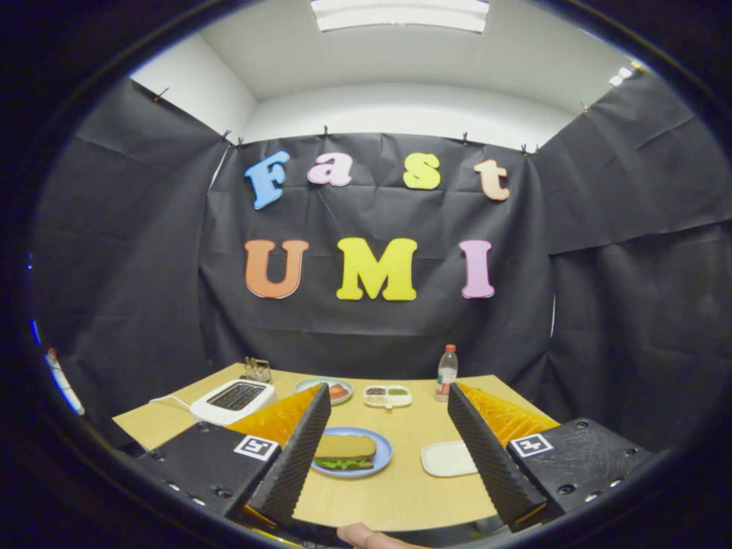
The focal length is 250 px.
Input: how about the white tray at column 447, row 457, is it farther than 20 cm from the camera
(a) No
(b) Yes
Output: (b) Yes
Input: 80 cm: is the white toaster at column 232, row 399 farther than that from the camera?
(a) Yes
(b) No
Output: (b) No
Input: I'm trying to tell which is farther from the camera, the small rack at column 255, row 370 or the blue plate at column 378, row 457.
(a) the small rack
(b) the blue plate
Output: (a) the small rack
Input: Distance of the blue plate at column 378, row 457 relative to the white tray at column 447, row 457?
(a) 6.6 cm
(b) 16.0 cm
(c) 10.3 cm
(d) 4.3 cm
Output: (b) 16.0 cm
